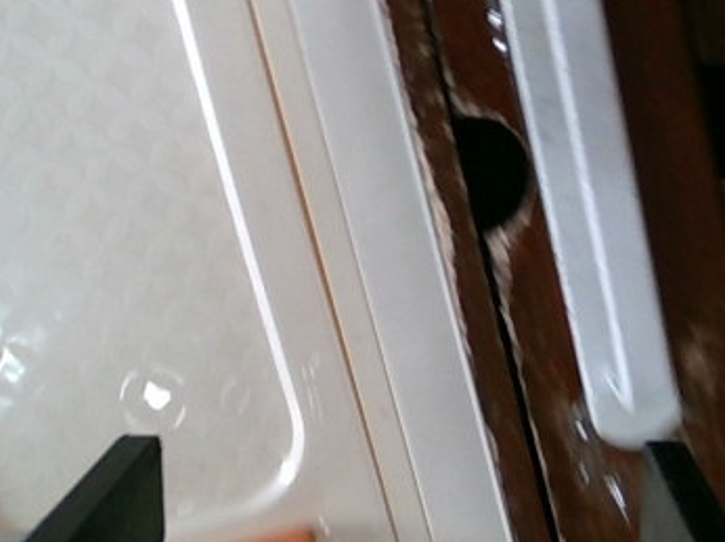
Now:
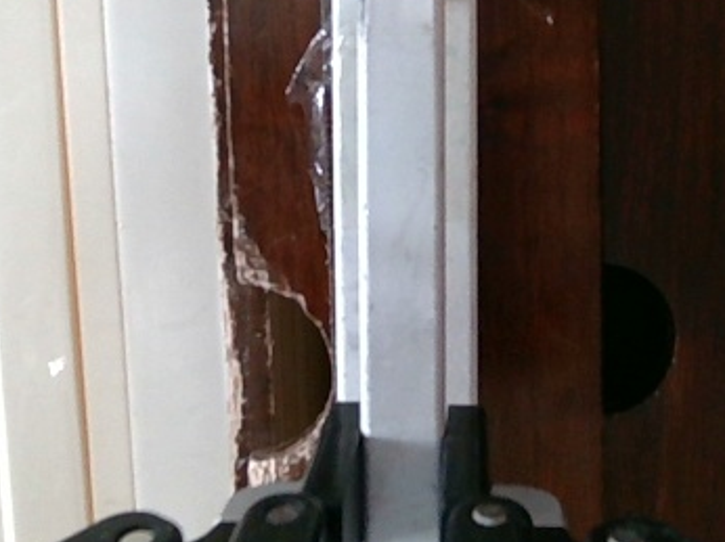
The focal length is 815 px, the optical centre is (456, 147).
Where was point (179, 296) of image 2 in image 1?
[378, 165]
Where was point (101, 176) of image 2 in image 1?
[300, 83]
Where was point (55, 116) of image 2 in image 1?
[254, 42]
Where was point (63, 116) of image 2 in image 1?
[261, 41]
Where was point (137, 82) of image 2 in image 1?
[313, 2]
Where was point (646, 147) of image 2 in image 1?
out of view
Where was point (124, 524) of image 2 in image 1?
on the gripper
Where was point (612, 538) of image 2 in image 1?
on the gripper
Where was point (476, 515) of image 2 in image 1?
on the gripper
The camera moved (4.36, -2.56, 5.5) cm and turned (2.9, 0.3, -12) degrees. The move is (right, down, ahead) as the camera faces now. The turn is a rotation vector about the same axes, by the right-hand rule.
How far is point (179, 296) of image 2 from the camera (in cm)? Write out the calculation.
Match in image 1: (378, 165)
Lens distortion: small
Corrected for the turn = (378, 165) rotated by (-2.9, -0.3, 12) degrees = (367, 189)
Disparity in x = 367 − 179 = 188 px
Pixels from centre = 367 − 456 = -89 px
Depth = (focal length × move right − pixels from centre × move ahead) / disparity = (815 × 4.36 − (-89) × 5.5) / 188 = (3553.4 − (-489.5)) / 188 = 4042.9 / 188 = 21.5 cm
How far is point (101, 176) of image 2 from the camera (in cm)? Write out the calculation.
Match in image 1: (300, 83)
Lens distortion: small
Corrected for the turn = (300, 83) rotated by (-2.9, -0.3, 12) degrees = (309, 93)
Disparity in x = 309 − 101 = 208 px
Pixels from centre = 309 − 456 = -147 px
Depth = (focal length × move right − pixels from centre × move ahead) / disparity = (815 × 4.36 − (-147) × 5.5) / 208 = (3553.4 − (-808.5)) / 208 = 4361.9 / 208 = 21.0 cm
